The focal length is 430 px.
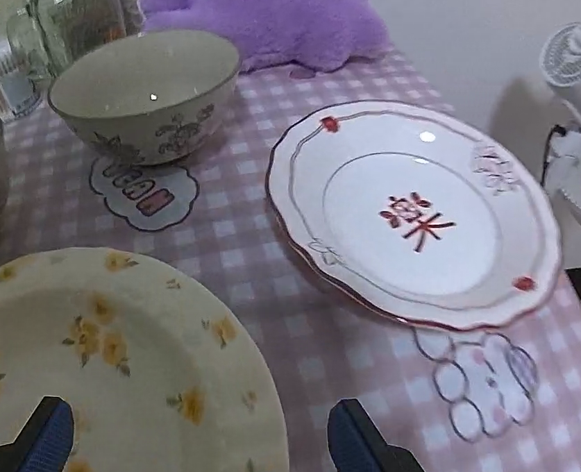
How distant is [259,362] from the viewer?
15.9cm

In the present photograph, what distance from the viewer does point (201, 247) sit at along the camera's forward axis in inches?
9.41

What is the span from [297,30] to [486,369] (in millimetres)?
304

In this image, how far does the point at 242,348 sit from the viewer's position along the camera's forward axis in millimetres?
163

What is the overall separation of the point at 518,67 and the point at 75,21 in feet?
1.91

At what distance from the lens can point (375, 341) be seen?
20.5cm

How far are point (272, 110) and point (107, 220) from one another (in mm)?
158

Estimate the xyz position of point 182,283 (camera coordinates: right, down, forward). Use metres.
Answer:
(-0.047, 0.021, 0.182)

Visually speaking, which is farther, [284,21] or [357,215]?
[284,21]

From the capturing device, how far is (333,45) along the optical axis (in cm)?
36.2

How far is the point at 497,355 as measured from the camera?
0.20 m

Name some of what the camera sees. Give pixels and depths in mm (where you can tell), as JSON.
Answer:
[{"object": "purple plush", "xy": [266, 5], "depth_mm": 336}, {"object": "glass jar", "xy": [78, 5]}]

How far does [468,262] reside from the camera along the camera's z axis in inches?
9.37

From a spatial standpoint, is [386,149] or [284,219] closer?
[284,219]

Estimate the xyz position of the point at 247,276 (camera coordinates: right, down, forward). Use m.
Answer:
(-0.023, 0.022, 0.227)

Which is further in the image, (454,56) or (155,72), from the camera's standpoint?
(454,56)

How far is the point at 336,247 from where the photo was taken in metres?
0.23

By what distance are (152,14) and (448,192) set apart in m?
0.30
